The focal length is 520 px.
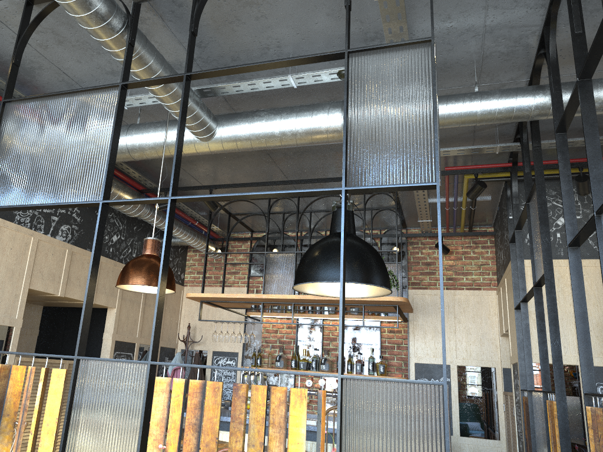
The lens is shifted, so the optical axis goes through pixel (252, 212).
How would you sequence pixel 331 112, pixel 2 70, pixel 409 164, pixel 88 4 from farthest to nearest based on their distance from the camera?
pixel 2 70 → pixel 331 112 → pixel 88 4 → pixel 409 164

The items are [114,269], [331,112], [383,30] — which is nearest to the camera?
[383,30]

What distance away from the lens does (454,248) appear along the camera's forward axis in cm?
644

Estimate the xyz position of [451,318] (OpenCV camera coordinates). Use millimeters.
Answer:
(2390, 1262, 6203)

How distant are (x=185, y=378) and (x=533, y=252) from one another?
5.00m

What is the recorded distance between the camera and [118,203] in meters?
2.29

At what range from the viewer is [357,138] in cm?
198

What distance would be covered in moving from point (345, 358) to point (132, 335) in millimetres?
2647

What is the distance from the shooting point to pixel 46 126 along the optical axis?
257cm

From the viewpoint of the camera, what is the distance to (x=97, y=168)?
93.5 inches

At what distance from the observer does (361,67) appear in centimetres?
206

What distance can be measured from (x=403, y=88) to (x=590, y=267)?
11.4 ft

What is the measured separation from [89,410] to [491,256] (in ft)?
18.1

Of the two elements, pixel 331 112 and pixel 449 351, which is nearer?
pixel 331 112

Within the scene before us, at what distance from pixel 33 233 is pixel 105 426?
128 inches

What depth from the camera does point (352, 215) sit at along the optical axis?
9.38ft

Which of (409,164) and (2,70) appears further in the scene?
(2,70)

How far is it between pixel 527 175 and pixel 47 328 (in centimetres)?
608

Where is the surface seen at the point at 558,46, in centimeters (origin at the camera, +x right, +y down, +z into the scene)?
(176, -96, 299)

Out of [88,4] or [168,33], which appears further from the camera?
[168,33]

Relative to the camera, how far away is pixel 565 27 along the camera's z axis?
9.28 ft

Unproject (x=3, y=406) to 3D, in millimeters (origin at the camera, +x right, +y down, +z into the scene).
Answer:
(-1024, 801, 2143)

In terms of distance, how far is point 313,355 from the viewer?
6.63m
